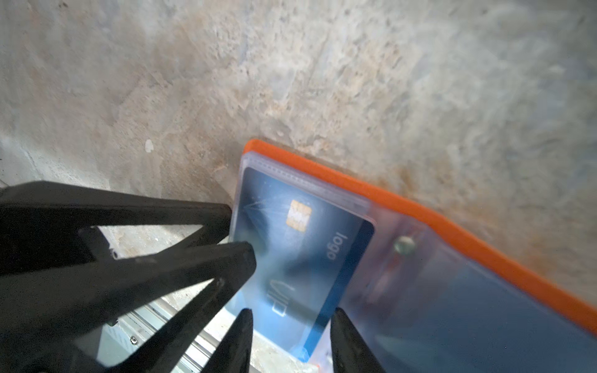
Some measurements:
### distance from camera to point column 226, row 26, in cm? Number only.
8.2

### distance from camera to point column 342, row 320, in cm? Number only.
7.9

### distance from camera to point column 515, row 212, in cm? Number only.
6.3

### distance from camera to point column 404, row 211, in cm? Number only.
7.4

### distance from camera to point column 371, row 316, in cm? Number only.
9.0

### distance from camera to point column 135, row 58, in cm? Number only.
10.7

